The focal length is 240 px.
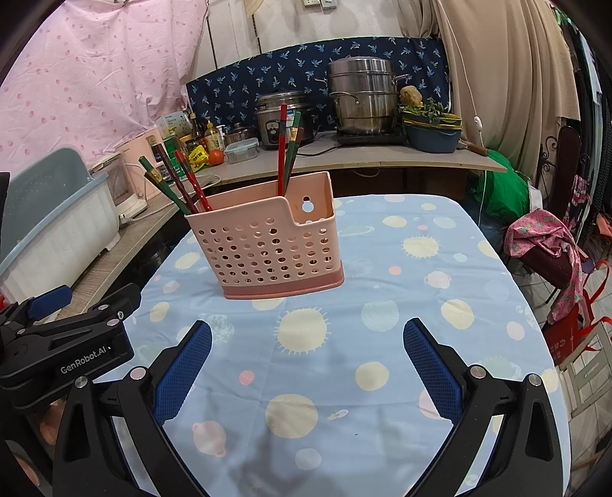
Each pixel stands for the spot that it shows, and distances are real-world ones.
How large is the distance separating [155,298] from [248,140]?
848mm

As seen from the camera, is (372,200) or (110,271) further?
(372,200)

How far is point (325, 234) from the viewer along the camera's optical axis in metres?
0.284

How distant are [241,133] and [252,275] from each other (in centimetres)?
101.7

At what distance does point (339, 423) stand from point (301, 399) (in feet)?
0.156

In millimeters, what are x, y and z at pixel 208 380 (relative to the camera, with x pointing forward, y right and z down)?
(241, -120, 150)

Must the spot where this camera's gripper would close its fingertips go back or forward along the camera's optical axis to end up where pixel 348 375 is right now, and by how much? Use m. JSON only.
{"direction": "forward", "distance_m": 0.096}

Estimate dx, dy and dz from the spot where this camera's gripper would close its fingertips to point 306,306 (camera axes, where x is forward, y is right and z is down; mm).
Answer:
(180, -3, 29)

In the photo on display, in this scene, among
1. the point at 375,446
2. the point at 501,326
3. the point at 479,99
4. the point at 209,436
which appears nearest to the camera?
the point at 375,446

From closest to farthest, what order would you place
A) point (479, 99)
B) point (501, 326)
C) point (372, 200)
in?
point (501, 326) < point (372, 200) < point (479, 99)

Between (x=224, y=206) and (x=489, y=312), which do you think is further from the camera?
(x=224, y=206)

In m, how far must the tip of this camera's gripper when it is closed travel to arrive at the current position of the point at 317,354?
0.144

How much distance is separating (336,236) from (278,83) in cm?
114.2

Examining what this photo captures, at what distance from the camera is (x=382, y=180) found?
31.50 inches

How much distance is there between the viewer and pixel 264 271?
31.1 centimetres

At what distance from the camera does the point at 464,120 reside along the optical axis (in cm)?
83.4

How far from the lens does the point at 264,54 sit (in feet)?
2.886

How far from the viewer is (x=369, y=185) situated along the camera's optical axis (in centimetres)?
81.6

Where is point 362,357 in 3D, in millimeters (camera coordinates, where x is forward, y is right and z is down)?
(239, 60, 110)

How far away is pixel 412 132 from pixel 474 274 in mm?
652

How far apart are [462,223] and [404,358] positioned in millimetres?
324

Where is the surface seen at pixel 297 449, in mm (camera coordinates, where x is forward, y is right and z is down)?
(169, -10, 182)

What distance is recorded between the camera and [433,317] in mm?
255

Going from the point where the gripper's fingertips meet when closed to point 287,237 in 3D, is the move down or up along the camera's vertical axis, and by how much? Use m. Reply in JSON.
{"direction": "up", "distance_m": 0.060}

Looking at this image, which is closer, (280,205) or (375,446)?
(375,446)

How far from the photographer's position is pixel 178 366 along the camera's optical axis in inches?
2.81

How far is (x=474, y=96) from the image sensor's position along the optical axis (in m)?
0.721
